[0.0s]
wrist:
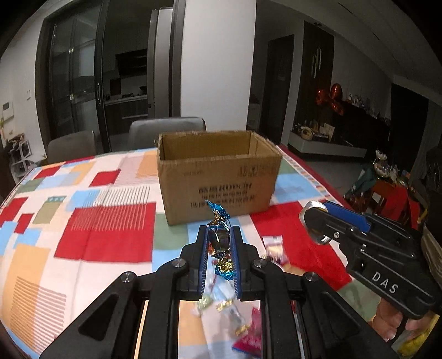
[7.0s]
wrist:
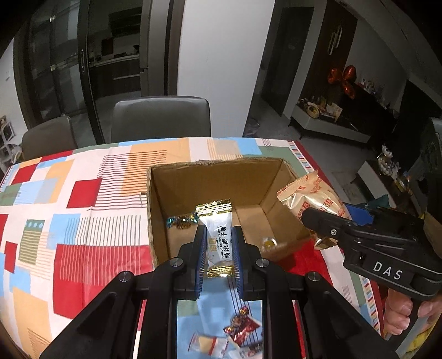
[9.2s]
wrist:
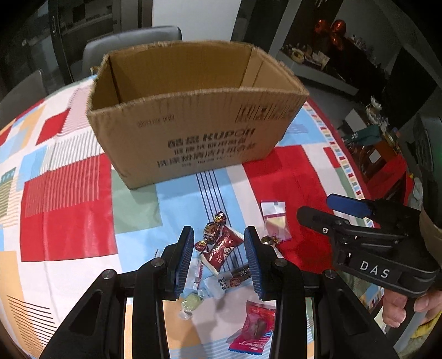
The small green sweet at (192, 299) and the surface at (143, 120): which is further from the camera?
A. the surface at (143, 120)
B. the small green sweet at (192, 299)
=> B.
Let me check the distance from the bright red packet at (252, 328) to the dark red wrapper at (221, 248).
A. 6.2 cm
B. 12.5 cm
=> B.
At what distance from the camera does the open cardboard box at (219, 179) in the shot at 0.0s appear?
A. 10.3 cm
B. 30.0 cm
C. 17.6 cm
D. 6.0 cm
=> B.
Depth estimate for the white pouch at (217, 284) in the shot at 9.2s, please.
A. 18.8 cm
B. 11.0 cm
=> A.
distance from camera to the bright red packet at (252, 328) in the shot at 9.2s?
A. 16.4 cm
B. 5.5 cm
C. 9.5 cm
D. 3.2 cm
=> A.
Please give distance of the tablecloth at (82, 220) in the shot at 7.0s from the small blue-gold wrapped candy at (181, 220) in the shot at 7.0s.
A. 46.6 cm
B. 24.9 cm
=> B.
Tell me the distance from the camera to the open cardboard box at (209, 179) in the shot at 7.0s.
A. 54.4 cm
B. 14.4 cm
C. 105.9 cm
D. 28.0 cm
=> D.
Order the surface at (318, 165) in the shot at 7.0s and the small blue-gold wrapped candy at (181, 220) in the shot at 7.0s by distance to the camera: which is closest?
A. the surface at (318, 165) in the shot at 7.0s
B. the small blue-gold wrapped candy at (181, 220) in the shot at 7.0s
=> B.
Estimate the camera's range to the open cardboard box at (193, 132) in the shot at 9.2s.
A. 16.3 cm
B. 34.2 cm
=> A.
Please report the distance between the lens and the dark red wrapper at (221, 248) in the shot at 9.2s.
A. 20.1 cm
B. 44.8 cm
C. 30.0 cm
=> A.
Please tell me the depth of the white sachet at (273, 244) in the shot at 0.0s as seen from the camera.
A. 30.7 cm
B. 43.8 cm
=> A.
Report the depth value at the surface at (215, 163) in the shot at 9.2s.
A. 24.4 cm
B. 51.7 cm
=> A.
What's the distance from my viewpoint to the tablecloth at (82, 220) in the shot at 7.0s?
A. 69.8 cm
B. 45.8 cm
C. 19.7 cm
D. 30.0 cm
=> D.
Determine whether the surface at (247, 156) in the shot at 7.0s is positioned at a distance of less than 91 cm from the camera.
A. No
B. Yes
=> B.
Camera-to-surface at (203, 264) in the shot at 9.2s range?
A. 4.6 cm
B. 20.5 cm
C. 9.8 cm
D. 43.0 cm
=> B.
